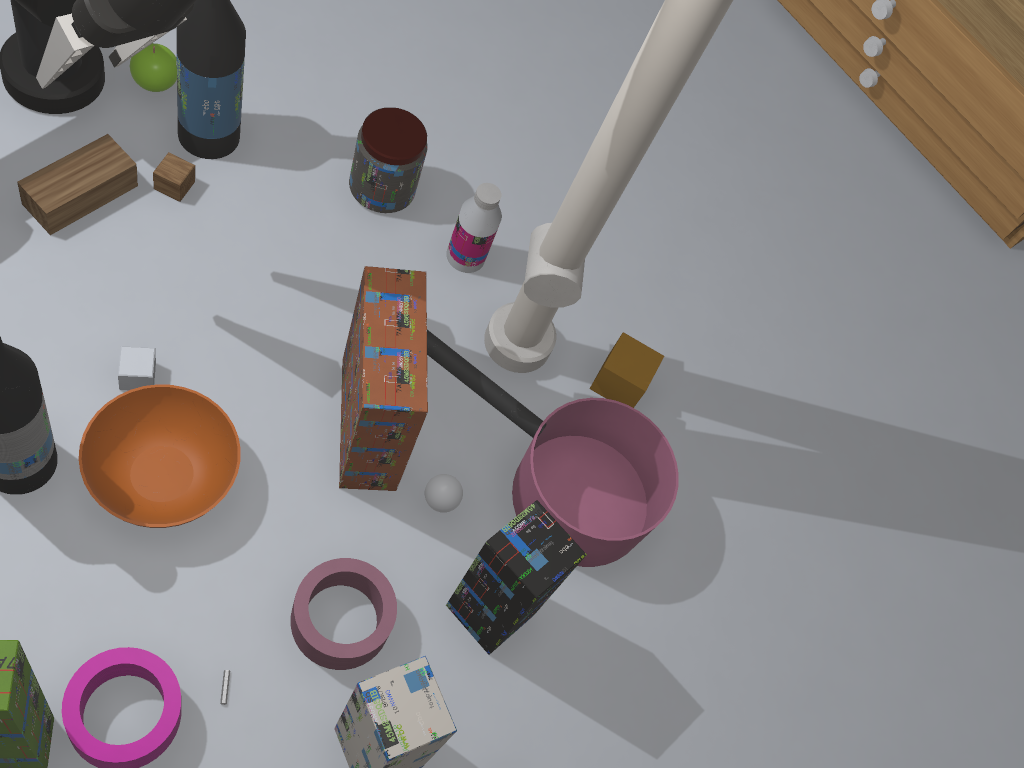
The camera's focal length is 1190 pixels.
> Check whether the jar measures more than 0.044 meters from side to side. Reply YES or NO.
YES
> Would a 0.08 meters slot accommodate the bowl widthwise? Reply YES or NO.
NO
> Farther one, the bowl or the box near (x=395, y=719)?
bowl
